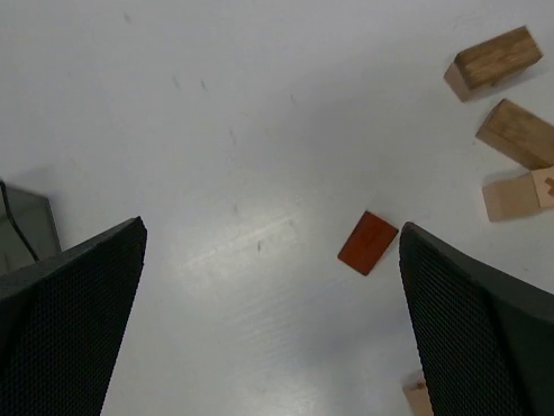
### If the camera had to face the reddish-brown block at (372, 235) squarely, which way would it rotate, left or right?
Right

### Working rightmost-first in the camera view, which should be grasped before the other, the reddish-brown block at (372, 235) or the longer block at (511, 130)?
The longer block

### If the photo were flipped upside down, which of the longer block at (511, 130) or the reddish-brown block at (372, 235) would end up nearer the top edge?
The reddish-brown block

